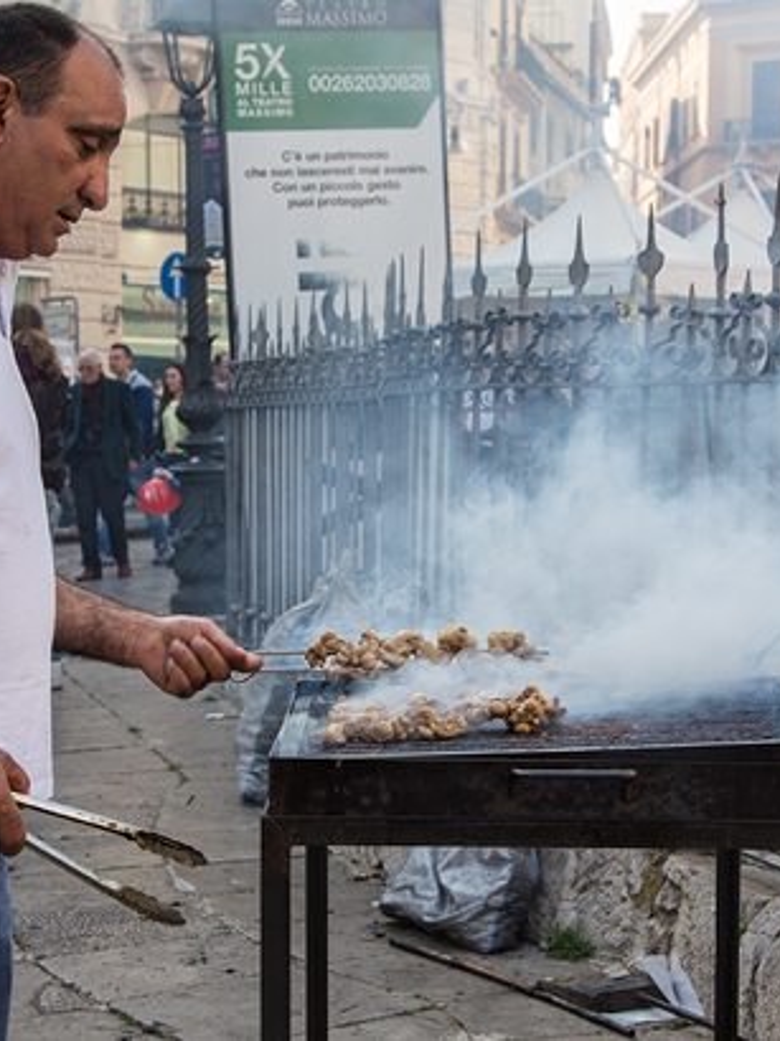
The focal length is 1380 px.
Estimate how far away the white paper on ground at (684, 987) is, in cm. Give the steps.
Opposite edges: (670, 952), (701, 1016)
True span ≈ 20.4 cm
Span in the image = √((701 - 670)² + (1016 - 952)²) = 71 px
Distance = focal length × true span / span in the image = 1380 × 20.4 / 71 = 396.5 cm
